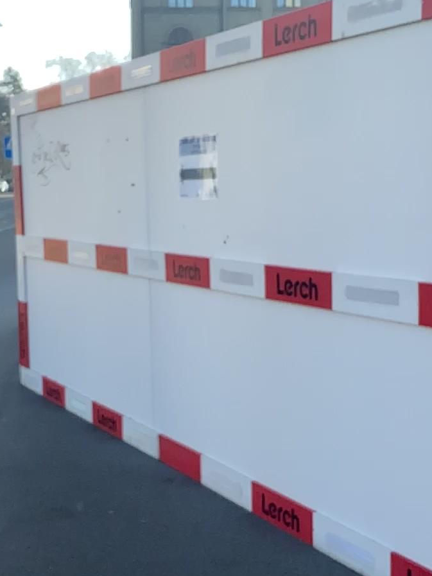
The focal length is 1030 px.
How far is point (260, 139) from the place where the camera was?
4.40m

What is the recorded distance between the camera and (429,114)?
11.2ft

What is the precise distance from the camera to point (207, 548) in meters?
4.16

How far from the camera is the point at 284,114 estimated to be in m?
4.22

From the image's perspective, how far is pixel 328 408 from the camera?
160 inches

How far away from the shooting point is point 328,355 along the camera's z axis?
4.05 meters

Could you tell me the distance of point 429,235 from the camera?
3471 millimetres

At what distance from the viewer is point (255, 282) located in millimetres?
4503

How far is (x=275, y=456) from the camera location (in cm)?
444
